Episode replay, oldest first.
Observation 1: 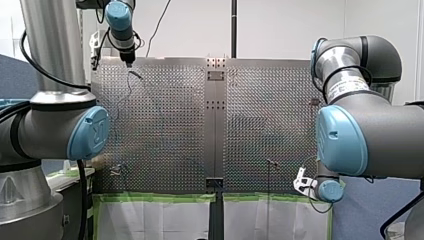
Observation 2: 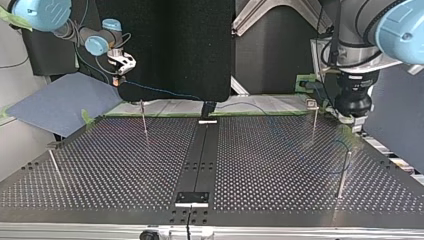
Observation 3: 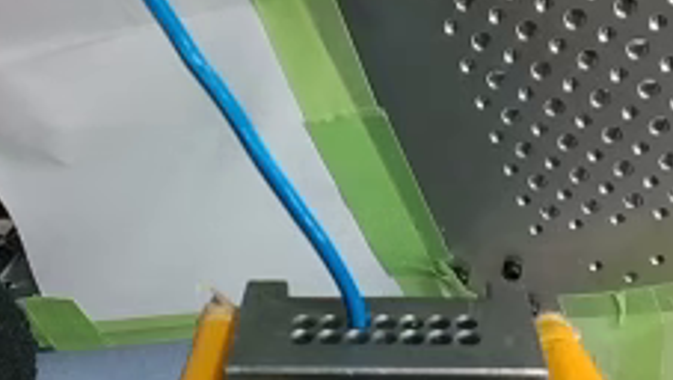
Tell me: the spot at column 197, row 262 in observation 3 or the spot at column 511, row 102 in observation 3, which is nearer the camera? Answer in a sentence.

The closer one is the spot at column 511, row 102 in observation 3.

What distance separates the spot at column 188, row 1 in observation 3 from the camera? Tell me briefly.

41.4 cm, roughly.

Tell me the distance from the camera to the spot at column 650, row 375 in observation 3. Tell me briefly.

Depth: 45.9 cm.

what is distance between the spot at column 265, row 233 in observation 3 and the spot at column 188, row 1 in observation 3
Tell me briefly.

I'd say 14.7 cm.

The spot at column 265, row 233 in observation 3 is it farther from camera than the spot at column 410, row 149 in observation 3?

Yes.

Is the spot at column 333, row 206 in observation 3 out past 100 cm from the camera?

No.

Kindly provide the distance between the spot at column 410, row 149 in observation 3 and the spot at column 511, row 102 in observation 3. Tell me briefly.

My estimate is 5.9 cm.

